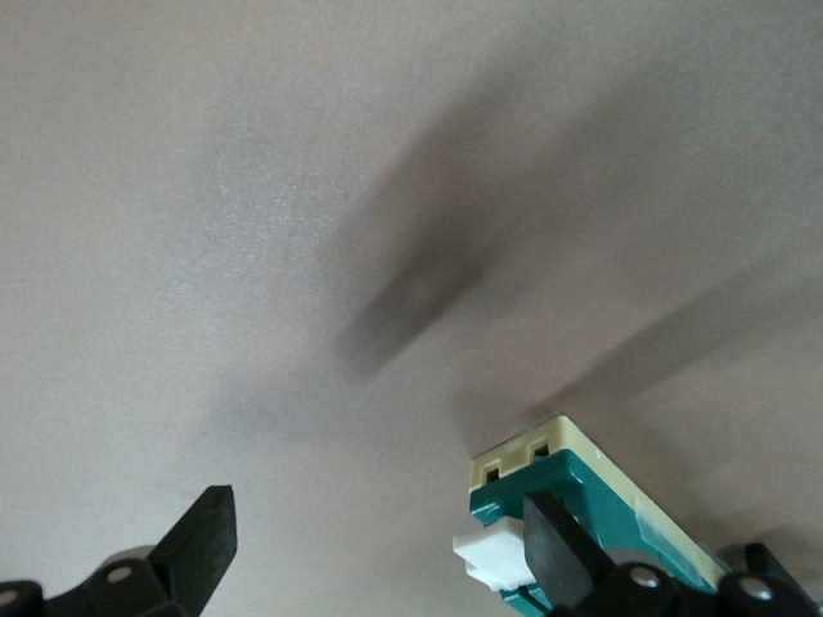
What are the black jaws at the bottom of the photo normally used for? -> They are used for gripping and holding objects.
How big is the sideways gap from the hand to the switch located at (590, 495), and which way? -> Right: 7 centimetres
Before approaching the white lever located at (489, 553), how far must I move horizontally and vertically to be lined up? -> Right: 4 centimetres, down: 2 centimetres
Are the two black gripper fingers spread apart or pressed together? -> Spread apart
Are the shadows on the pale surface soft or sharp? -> Soft
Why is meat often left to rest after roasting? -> Resting helps the meat keep more of its juices when it is cut.
